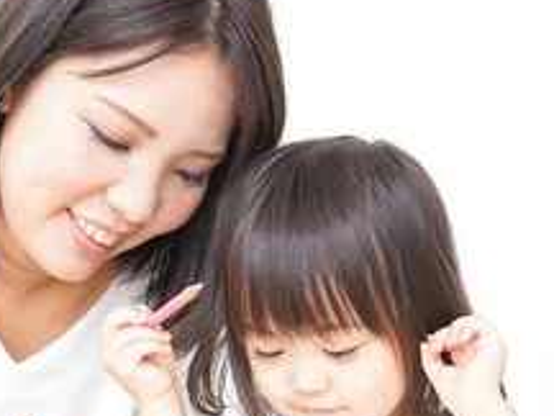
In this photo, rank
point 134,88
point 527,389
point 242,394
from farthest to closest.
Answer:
point 527,389 → point 242,394 → point 134,88

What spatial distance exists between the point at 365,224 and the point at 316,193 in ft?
0.17

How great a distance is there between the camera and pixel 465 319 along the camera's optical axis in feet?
4.22

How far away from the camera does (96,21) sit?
1262 millimetres

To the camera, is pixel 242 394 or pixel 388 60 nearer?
pixel 242 394

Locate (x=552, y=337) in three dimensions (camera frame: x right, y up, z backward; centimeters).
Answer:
(59, -28, -327)

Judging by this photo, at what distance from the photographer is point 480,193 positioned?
10.8ft

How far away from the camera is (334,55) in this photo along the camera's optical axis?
3426mm

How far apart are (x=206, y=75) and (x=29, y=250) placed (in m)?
0.22

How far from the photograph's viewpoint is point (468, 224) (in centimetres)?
331

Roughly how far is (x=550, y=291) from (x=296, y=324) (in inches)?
79.1

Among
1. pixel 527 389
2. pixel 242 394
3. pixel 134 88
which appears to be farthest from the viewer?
pixel 527 389

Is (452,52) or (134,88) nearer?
(134,88)

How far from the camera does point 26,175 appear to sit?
128cm

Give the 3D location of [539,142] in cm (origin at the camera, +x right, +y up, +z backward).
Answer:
(56, 14, -330)

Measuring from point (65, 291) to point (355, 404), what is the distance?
331 mm

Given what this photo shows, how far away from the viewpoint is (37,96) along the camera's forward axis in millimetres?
1293

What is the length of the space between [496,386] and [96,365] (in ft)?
1.37

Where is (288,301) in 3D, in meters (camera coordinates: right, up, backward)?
(0.01, -0.08, -1.35)

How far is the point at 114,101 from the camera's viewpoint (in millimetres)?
1225

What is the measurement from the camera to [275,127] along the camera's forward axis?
1.39 metres

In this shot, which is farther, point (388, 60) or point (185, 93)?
point (388, 60)

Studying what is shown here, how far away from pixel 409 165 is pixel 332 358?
21 centimetres
